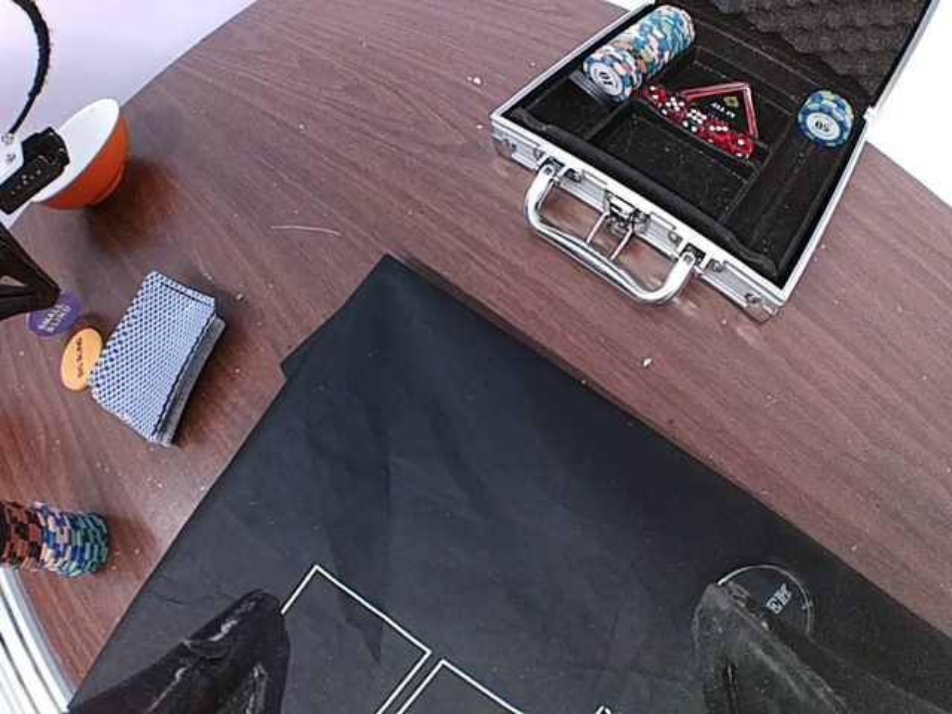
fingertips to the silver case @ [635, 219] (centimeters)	23
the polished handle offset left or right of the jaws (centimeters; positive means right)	4
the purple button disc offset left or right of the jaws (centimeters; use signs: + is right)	-34
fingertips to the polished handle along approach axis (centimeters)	23
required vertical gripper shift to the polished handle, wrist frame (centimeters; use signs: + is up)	7
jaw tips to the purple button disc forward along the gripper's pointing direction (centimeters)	21
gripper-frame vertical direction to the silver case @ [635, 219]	up
